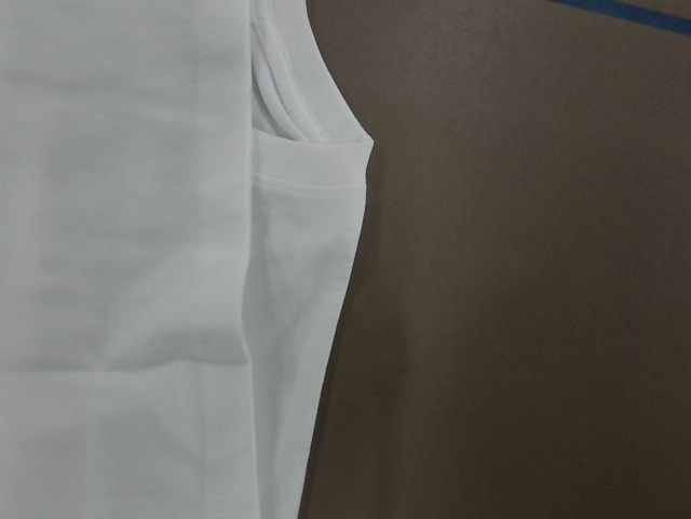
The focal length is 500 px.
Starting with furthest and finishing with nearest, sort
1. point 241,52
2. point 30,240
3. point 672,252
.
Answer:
point 672,252
point 241,52
point 30,240

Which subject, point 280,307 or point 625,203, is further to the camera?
point 625,203

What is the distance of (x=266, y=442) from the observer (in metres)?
0.215

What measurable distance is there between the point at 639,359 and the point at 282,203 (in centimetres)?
19.3

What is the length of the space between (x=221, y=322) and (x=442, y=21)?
0.190 meters

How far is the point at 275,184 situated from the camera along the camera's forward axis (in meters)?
0.231

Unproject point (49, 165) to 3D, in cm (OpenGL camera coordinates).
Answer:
(-13.0, 4.0, -21.8)

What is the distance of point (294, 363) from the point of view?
0.726 ft

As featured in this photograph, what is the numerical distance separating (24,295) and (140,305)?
0.156ft

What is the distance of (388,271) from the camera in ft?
0.780

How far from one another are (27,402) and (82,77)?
0.142 meters

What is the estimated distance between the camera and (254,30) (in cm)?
24.2

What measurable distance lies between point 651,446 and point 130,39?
0.316 meters

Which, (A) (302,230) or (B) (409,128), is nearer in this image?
(A) (302,230)

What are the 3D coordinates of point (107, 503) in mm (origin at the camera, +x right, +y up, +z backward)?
(-96, -98, -199)

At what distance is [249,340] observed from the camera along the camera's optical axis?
22.0 cm

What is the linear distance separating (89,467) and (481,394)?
0.171 metres

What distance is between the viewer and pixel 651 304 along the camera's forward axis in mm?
256

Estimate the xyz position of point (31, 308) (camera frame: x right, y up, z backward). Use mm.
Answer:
(-132, -21, -208)

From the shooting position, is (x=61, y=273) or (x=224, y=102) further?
(x=224, y=102)

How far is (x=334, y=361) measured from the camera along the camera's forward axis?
22.8 cm

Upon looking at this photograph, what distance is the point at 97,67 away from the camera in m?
0.227

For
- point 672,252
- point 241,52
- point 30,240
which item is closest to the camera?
point 30,240
